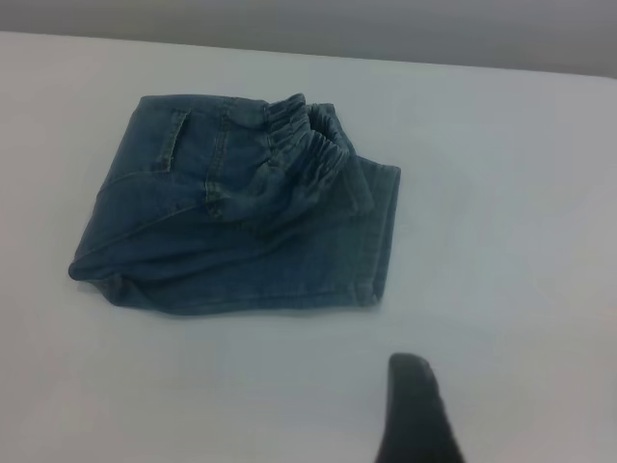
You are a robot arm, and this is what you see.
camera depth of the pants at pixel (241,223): 512 mm
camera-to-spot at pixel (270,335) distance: 502 mm
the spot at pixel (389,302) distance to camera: 519 mm
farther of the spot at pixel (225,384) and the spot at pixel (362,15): the spot at pixel (362,15)
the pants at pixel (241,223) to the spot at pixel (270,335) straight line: 100 mm
